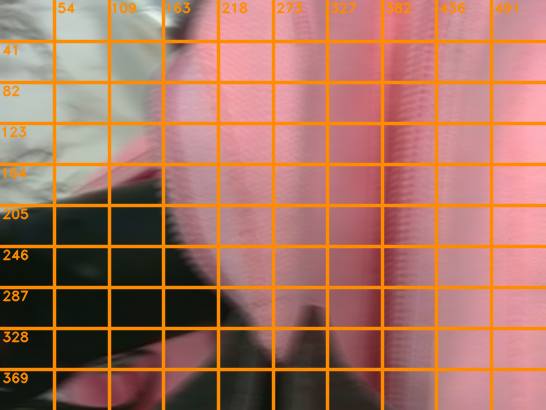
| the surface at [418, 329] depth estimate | 154 mm |
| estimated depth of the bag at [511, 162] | 167 mm |
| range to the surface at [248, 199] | 119 mm |
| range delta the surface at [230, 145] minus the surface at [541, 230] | -48 mm |
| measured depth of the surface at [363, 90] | 165 mm |
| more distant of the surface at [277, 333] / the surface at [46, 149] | the surface at [46, 149] |
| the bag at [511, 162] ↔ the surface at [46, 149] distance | 361 mm |
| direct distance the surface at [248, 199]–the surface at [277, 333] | 24 mm |
